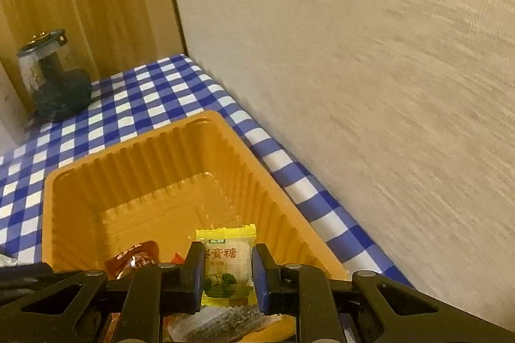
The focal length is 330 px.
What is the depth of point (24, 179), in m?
0.460
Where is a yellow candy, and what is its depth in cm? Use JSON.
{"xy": [227, 264], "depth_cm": 14.1}
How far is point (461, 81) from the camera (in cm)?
14.0
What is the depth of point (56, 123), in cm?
57.7
